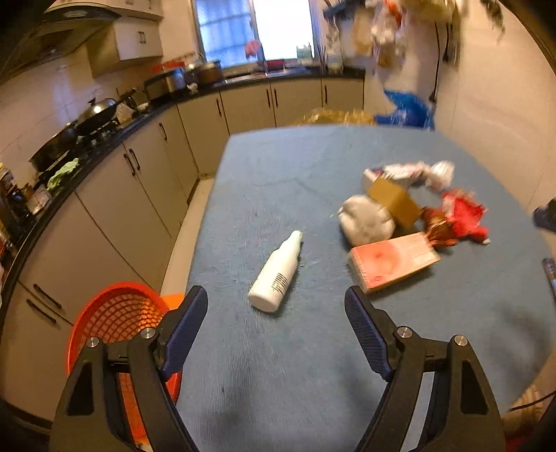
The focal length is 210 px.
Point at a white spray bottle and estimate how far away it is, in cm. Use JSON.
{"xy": [267, 292], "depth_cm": 17.6}
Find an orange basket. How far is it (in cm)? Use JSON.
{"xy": [126, 308], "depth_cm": 23.8}
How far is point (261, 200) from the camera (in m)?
0.316
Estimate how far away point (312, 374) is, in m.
0.148
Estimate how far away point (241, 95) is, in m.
1.301
